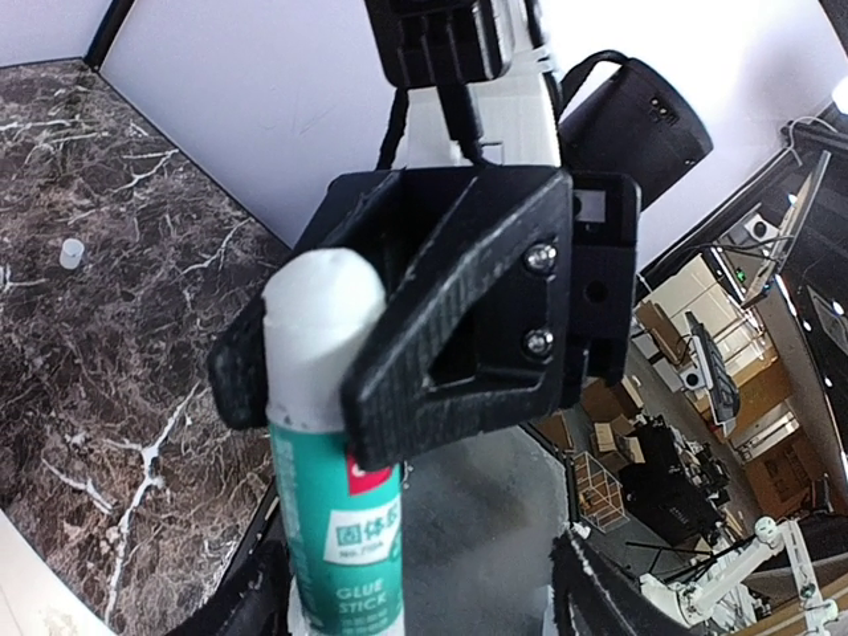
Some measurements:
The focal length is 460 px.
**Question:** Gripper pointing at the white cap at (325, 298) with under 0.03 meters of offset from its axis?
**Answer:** no

